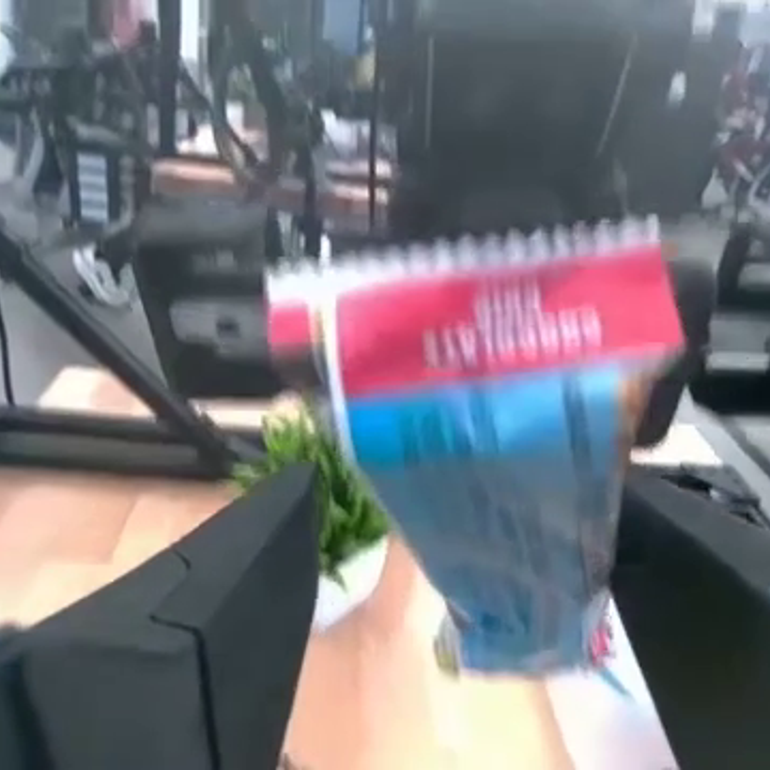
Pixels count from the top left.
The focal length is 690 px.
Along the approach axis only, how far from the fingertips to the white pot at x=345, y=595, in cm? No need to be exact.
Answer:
30 cm from the fingertips.
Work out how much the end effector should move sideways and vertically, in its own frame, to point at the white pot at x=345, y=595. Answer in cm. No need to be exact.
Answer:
You'd move 5 cm to the left and 25 cm down.
